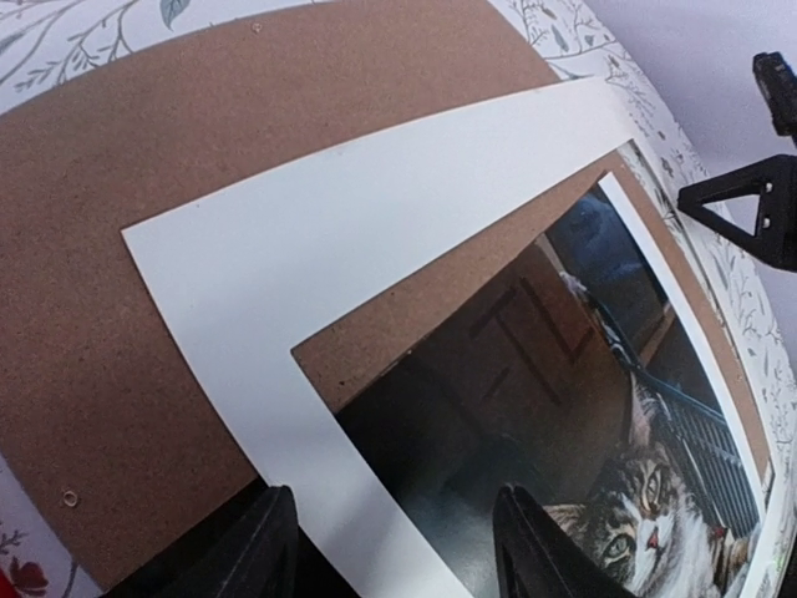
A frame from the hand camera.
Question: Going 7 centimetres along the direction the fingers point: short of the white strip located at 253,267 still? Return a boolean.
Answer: False

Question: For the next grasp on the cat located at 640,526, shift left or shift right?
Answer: right

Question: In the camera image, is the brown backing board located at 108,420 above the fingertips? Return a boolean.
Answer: True

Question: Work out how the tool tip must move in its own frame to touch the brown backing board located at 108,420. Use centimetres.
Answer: left by 7.0; up by 2.3; back by 0.0

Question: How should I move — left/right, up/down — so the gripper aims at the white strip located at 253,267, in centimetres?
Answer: left by 3.9; up by 4.5

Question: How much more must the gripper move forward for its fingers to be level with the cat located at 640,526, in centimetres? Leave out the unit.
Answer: 2.6

